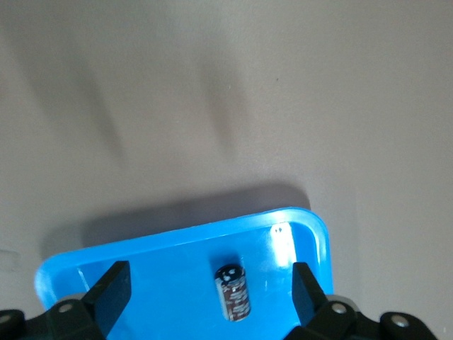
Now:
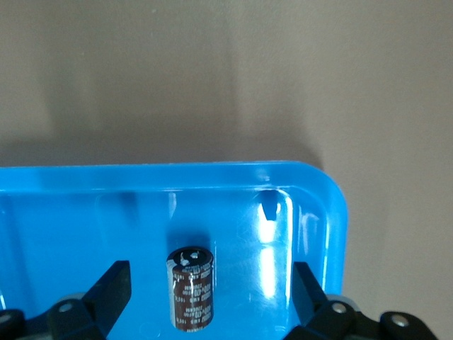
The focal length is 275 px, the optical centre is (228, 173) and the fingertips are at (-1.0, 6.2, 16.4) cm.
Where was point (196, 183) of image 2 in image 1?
[227, 232]
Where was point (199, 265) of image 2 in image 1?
[237, 279]
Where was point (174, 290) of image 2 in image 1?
[223, 297]
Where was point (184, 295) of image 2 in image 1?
[231, 299]
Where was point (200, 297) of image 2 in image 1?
[241, 298]
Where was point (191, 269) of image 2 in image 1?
[233, 283]
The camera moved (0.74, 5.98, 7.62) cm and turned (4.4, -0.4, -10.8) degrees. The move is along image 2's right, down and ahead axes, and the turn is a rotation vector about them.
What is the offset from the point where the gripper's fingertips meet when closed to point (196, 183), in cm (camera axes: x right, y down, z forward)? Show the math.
In image 1: (227, 232)
Lens distortion: small
Corrected for the turn = (227, 232) rotated by (-4.4, 0.4, 10.8) degrees = (216, 253)
Shift in y = 253 - 183 = 70 px
Pixels from centre = 253 - 173 = 80 px
Depth = (focal length · move down - pixels from centre · move ahead) / shift = (275 · 5.98 - 80 · 7.62) / 70 = (1644.5 - 609.6) / 70 = 1034.9 / 70 = 14.8 cm
Right of the camera = (x - centre x) · depth / focal length = (196 - 228) · 14.8 / 275 = -1.7 cm
Down from the camera = (y - centre y) · depth / focal length = (183 - 173) · 14.8 / 275 = 0.5 cm
From the fingertips = (right, down, depth) - fingertips = (-1.7, 0.5, 14.8) - (-1.0, 6.2, 16.4) = (-0.7, -5.7, -1.6) cm
Between the fingers? no
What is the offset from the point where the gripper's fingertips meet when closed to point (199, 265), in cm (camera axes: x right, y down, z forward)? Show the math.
In image 1: (237, 279)
Lens distortion: small
Corrected for the turn = (237, 279) rotated by (-4.4, 0.4, 10.8) degrees = (217, 304)
Shift in y = 304 - 265 = 39 px
Pixels from centre = 304 - 173 = 131 px
Depth = (focal length · move down - pixels from centre · move ahead) / shift = (275 · 5.98 - 131 · 7.62) / 39 = (1644.5 - 998.22) / 39 = 646.28 / 39 = 16.6 cm
Right of the camera = (x - centre x) · depth / focal length = (199 - 228) · 16.6 / 275 = -1.8 cm
Down from the camera = (y - centre y) · depth / focal length = (265 - 173) · 16.6 / 275 = 5.6 cm
From the fingertips = (right, down, depth) - fingertips = (-1.8, 5.6, 16.6) - (-1.0, 6.2, 16.4) = (-0.8, -0.6, 0.2) cm
Between the fingers? yes
